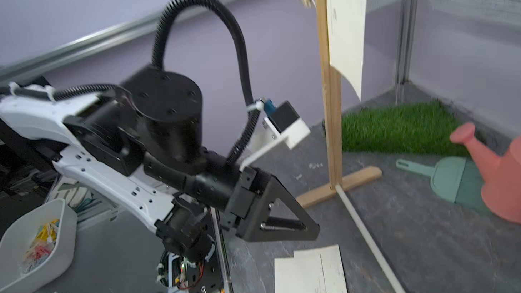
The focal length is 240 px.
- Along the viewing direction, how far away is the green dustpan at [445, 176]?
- 520 millimeters
